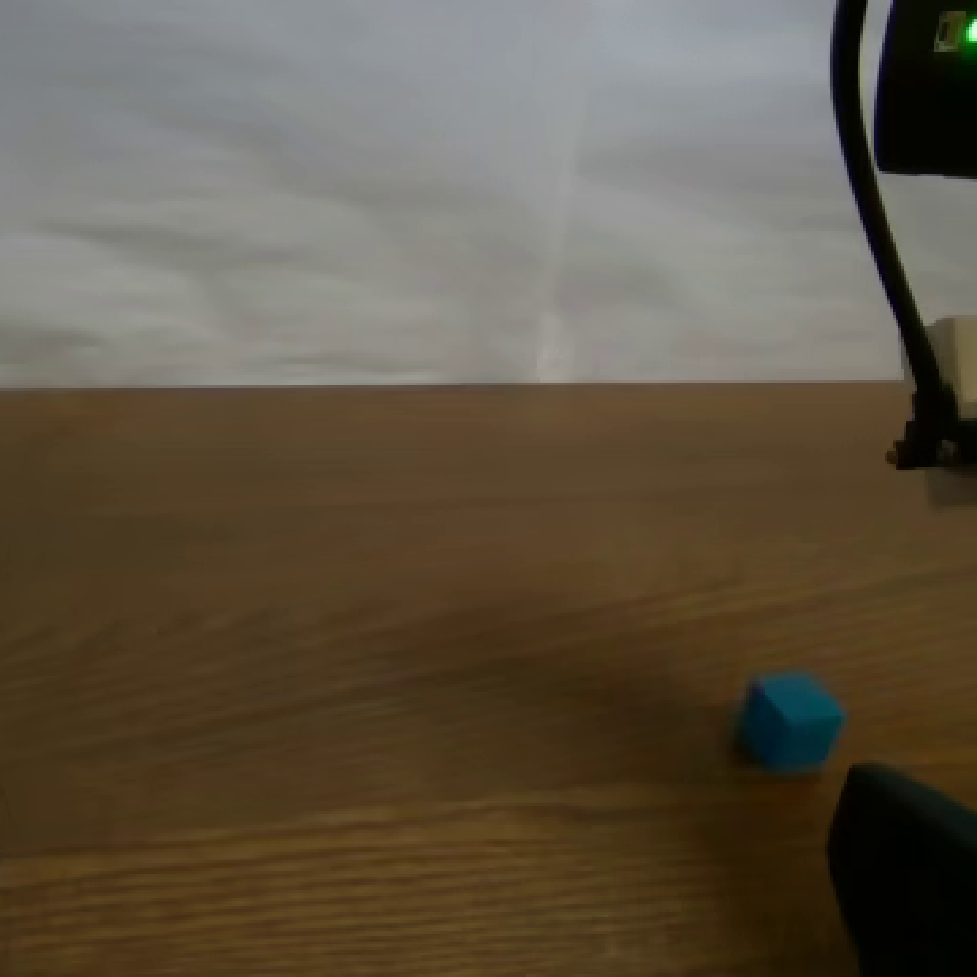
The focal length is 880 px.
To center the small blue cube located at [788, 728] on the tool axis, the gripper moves 145 millimetres to the right and 159 millimetres down.
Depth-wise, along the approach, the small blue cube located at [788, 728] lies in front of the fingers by 197 millimetres.
